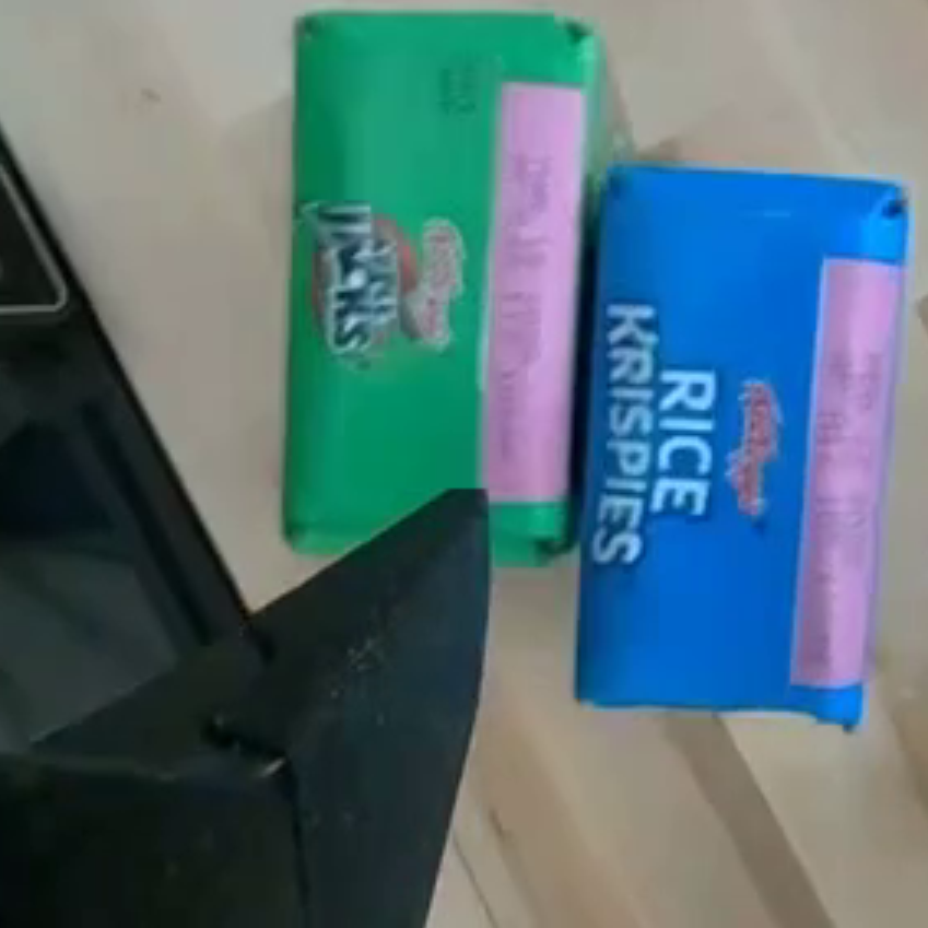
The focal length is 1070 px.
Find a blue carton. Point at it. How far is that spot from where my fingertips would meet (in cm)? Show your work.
Where the fingertips would meet: pixel (730, 529), depth ≈ 10.9 cm
Blue carton: pixel (749, 296), depth ≈ 13.7 cm
Forward = object depth - fingertip depth = 13.7 - 10.9 = 2.8 cm
Right of the fingertips ≈ 0.5 cm
Down from the fingertips ≈ -2.5 cm
Straight-line distance = √(forward² + right² + down²) = √(2.8² + 0.5² + (-2.5)²) = 3.8 cm
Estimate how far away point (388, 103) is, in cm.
14.0
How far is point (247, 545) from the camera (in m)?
0.272
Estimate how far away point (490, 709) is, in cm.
26.8
